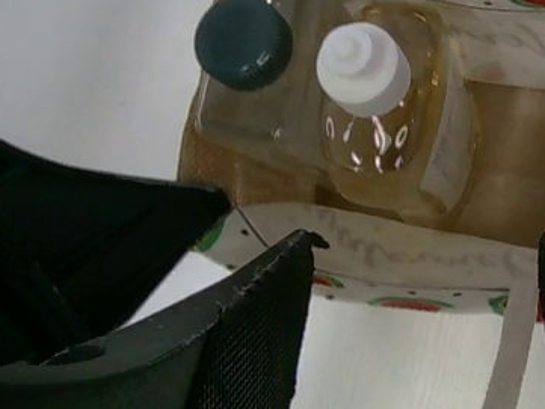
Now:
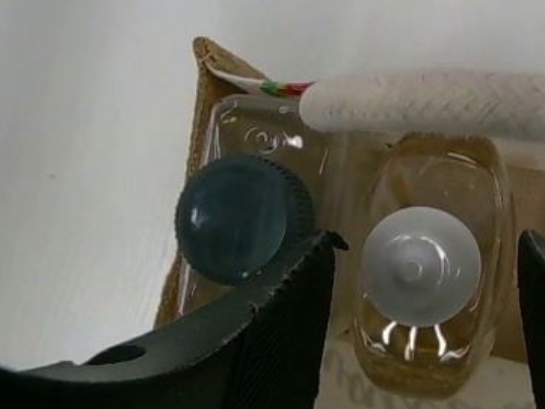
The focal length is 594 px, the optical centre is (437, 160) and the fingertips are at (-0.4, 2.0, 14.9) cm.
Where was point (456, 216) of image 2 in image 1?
[392, 37]
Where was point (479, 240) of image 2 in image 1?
[411, 60]
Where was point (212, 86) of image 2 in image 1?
out of view
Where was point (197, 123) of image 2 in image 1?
out of view
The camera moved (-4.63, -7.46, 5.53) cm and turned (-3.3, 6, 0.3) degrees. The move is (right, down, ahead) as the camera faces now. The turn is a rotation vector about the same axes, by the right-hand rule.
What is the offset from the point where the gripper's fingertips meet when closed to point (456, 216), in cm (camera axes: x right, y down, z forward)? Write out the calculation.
Match in image 1: (392, 37)
Lens distortion: small
With the camera's turn undone = (392, 37) rotated by (3.3, -6, -0.3) degrees = (327, -1)
Disparity in y = -1 - 216 = -217 px
Pixels from centre = -1 - 160 = -161 px
Depth = (focal length × move down - pixels from centre × move ahead) / disparity = (594 × (-7.46) - (-161) × 5.53) / (-217) = (-4431.24 - (-890.33)) / (-217) = -3540.91 / (-217) = 16.3 cm
Right of the camera = (x - centre x) × depth / focal length = (456 - 437) × 16.3 / 594 = 0.5 cm
Down from the camera = (y - centre y) × depth / focal length = (216 - 160) × 16.3 / 594 = 1.5 cm
From the fingertips = (right, down, depth) - fingertips = (0.5, 1.5, 16.3) - (-0.4, 2.0, 14.9) = (0.9, -0.5, 1.4) cm
If I closed now, would that point be between the fingertips? maybe
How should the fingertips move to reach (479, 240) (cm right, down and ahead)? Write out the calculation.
Match in image 1: (411, 60)
Lens distortion: small
With the camera's turn undone = (411, 60) rotated by (3.3, -6, -0.3) degrees = (347, 23)
Disparity in y = 23 - 240 = -217 px
Pixels from centre = 23 - 160 = -137 px
Depth = (focal length × move down - pixels from centre × move ahead) / disparity = (594 × (-7.46) - (-137) × 5.53) / (-217) = (-4431.24 - (-757.61)) / (-217) = -3673.63 / (-217) = 16.9 cm
Right of the camera = (x - centre x) × depth / focal length = (479 - 437) × 16.9 / 594 = 1.2 cm
Down from the camera = (y - centre y) × depth / focal length = (240 - 160) × 16.9 / 594 = 2.3 cm
From the fingertips = (right, down, depth) - fingertips = (1.2, 2.3, 16.9) - (-0.4, 2.0, 14.9) = (1.6, 0.3, 2.0) cm
If I closed now, would that point be between the fingertips? maybe
